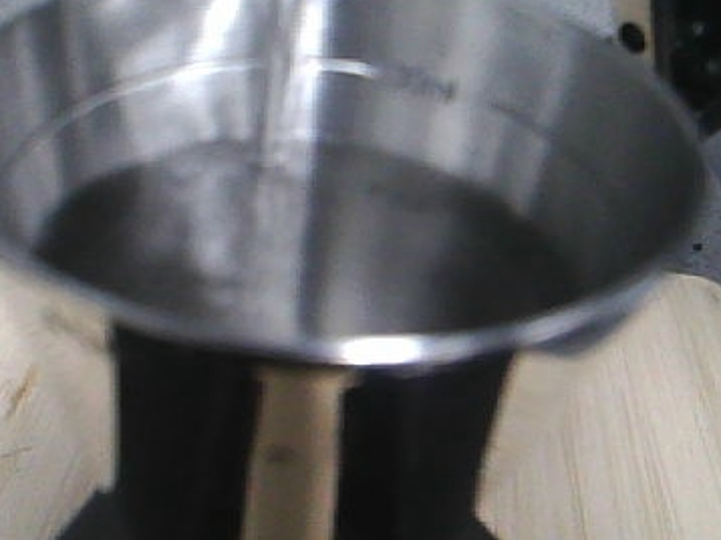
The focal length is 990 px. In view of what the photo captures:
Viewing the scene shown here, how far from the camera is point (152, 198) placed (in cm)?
8.2

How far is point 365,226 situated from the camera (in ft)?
0.288

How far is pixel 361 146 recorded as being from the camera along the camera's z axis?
0.282ft

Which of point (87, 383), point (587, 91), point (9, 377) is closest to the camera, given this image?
point (87, 383)

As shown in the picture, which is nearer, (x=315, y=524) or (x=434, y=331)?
(x=315, y=524)

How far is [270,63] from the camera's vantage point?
8.2 centimetres

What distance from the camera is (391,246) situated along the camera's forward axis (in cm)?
8.8

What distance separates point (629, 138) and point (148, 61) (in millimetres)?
37

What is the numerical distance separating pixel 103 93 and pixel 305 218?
21 millimetres

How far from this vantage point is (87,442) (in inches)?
2.36

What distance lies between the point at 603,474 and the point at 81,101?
219 millimetres

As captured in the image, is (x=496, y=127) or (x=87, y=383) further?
(x=496, y=127)

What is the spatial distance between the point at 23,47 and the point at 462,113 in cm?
3.5

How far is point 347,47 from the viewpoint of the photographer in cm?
8.2

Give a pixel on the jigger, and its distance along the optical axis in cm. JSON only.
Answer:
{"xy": [325, 186], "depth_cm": 8.7}

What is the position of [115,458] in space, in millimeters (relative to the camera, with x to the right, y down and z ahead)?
(-14, 11, 57)

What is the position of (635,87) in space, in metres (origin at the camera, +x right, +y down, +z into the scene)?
(0.018, -0.012, 0.068)

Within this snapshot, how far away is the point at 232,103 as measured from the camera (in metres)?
0.083
